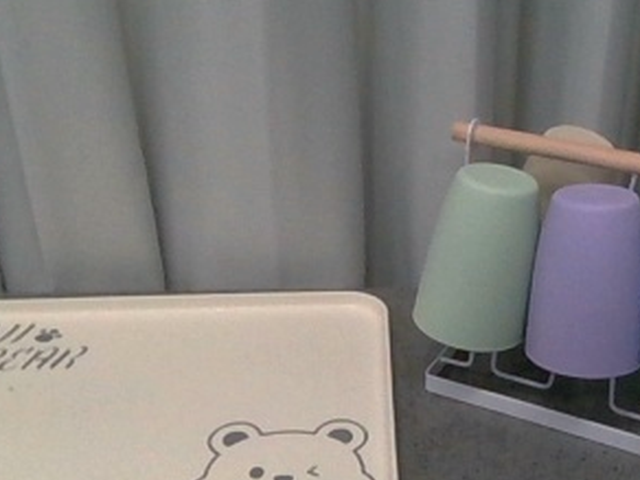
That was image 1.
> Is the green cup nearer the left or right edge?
right
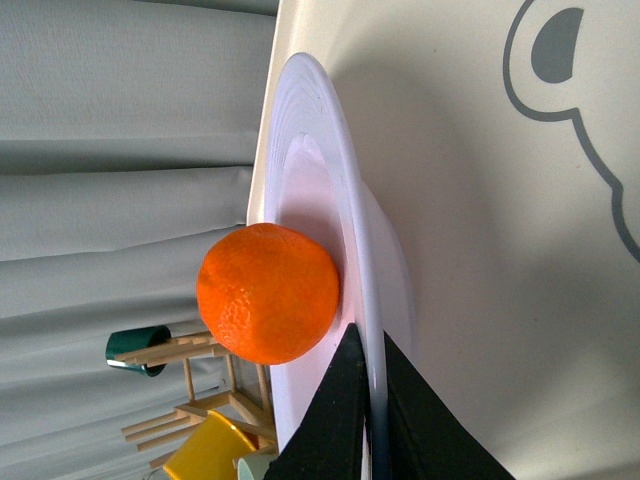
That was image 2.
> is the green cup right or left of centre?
left
